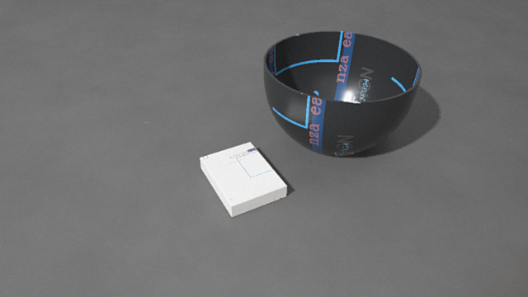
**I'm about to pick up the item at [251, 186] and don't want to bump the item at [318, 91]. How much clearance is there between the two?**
1.0 inches.

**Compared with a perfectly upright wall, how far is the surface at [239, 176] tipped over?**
90 degrees.

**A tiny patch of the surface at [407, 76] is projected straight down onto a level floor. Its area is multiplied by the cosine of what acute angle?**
86 degrees.

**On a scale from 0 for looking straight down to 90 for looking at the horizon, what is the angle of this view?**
52 degrees.

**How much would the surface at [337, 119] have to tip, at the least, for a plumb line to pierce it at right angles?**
87 degrees.

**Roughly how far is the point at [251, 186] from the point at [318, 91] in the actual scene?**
5.4 inches.

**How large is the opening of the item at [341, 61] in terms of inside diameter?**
4.5 inches.

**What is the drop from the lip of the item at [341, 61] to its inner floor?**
2.4 inches.

